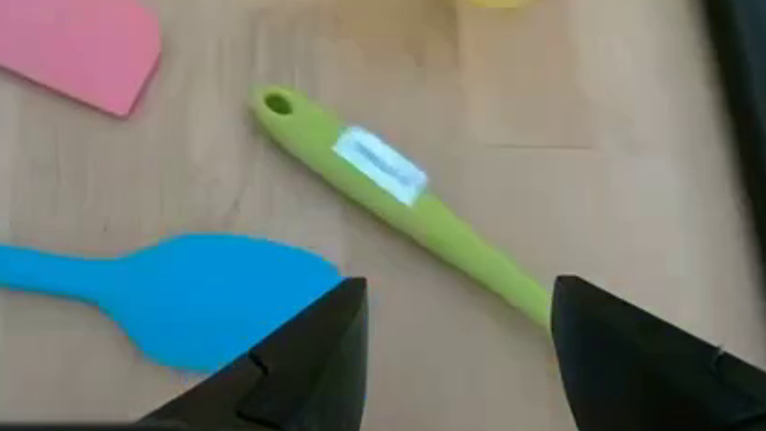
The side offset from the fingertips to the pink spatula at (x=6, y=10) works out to 13 cm to the left.
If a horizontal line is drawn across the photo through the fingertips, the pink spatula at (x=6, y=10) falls above it.
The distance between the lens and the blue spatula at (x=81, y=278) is 16 cm.
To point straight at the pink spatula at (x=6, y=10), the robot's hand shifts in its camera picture up.
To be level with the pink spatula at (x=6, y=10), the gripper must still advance 9 cm.
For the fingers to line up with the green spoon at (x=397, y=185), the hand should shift 1 cm to the left.
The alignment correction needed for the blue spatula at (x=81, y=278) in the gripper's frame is 10 cm to the left and 2 cm down.
